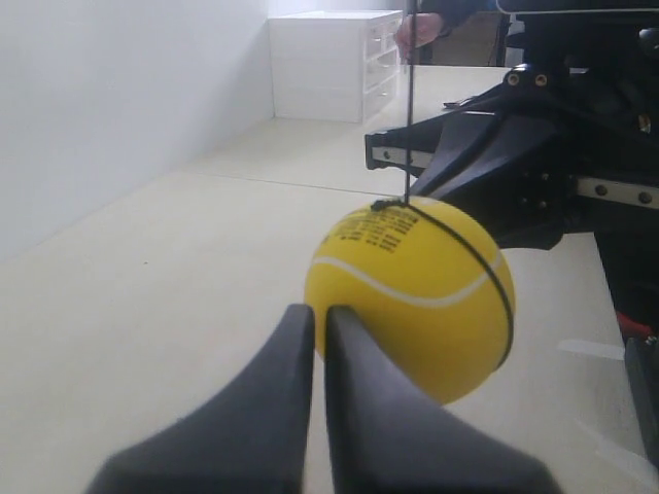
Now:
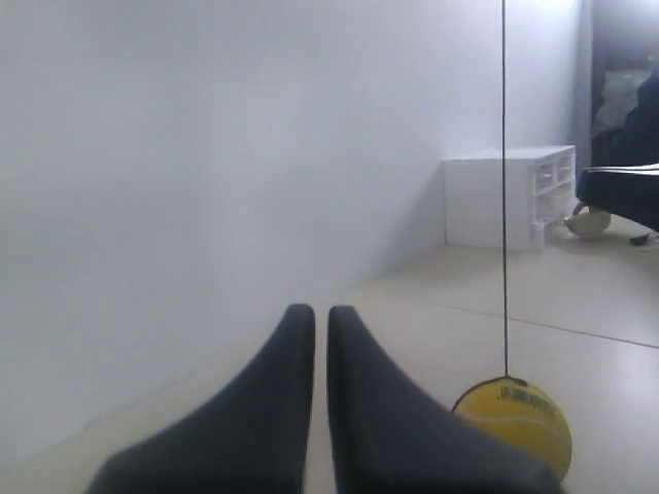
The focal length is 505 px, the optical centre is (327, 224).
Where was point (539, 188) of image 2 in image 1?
[369, 54]
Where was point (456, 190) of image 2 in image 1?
[283, 56]
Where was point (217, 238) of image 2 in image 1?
out of view
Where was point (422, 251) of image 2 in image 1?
[249, 127]
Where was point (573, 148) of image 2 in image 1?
[400, 13]
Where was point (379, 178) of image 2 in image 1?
[192, 32]
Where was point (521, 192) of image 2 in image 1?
[352, 58]
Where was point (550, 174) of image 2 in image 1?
[379, 39]
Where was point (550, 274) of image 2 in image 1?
hidden
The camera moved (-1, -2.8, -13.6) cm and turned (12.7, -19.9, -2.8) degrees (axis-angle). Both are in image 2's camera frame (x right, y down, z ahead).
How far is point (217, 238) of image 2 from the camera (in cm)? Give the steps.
In image 1: out of view, so can't triangulate
Depth ≈ 76.4 cm
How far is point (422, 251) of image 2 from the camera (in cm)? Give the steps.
In image 1: (249, 127)
Lens distortion: small
Corrected for the turn = (249, 127) rotated by (-12.7, 19.9, 2.8) degrees = (429, 242)
Shift in y = 242 - 251 = -9 px, too small to triangulate
Depth ≈ 123.4 cm
